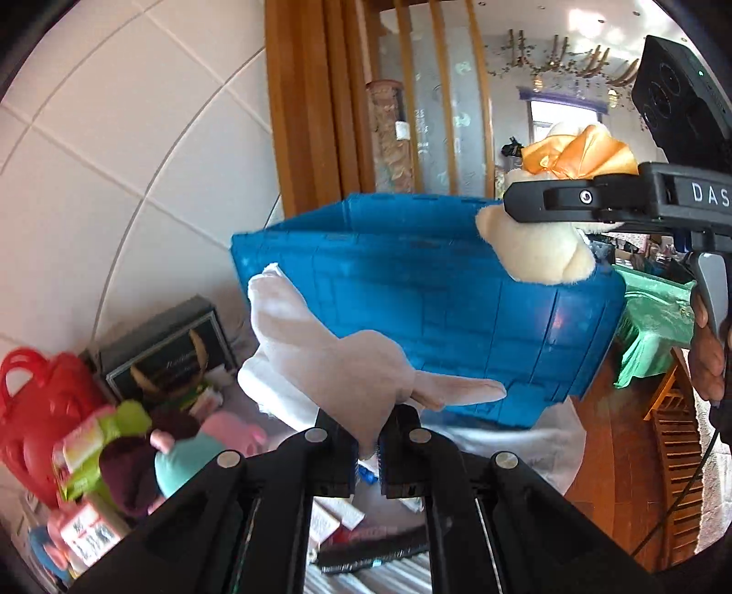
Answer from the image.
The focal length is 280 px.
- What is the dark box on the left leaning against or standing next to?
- The white padded-looking wall
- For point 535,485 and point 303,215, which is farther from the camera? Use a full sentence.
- Between point 535,485 and point 303,215, the object deeper in the scene is point 303,215.
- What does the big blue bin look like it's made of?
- It looks like it's made of plastic.
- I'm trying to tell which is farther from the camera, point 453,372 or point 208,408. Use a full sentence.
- Of point 453,372 and point 208,408, the more distant from the viewpoint is point 208,408.
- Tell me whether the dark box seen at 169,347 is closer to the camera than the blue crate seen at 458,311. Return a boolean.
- False
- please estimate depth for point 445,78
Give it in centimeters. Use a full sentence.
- Looking through the camera, point 445,78 is about 109.9 centimetres away.
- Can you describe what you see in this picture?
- I see a black gripper holding a pale cloth near a tilted blue bin, with a pile of toys and other items on the left and another handheld gripper on the right holding a cream plush toy.
